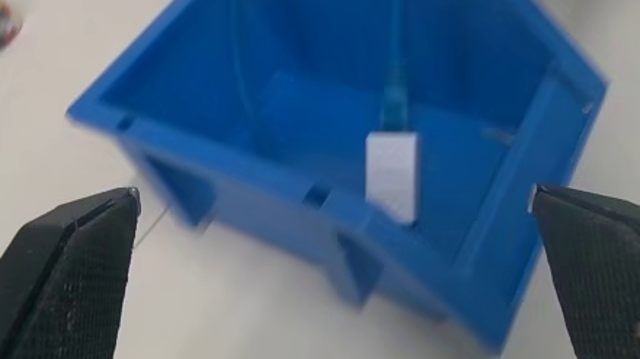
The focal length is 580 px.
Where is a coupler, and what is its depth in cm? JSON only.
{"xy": [390, 173], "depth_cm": 25.0}
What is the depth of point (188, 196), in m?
0.285
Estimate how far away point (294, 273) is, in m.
0.265
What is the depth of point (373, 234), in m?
0.174
